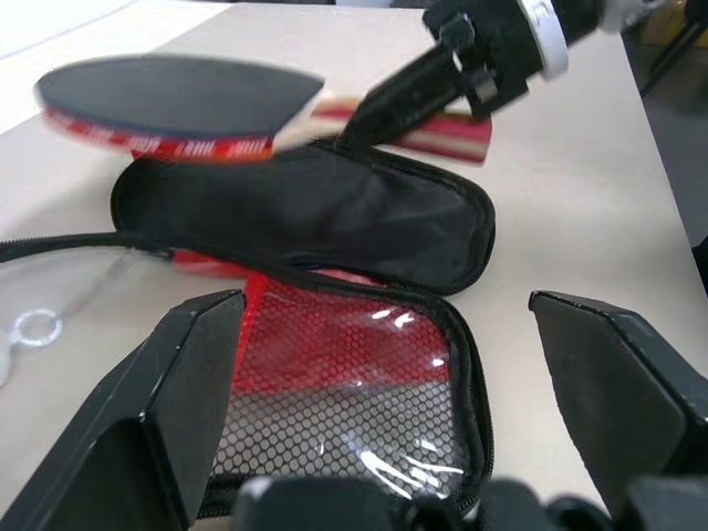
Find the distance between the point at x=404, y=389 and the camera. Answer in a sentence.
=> The point at x=404, y=389 sits about 19.2 cm away.
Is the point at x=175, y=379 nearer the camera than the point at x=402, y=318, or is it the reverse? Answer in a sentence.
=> The point at x=175, y=379 is nearer.
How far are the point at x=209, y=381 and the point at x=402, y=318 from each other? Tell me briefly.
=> roughly 15.1 cm
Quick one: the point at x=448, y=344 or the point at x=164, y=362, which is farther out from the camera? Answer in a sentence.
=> The point at x=448, y=344 is deeper.
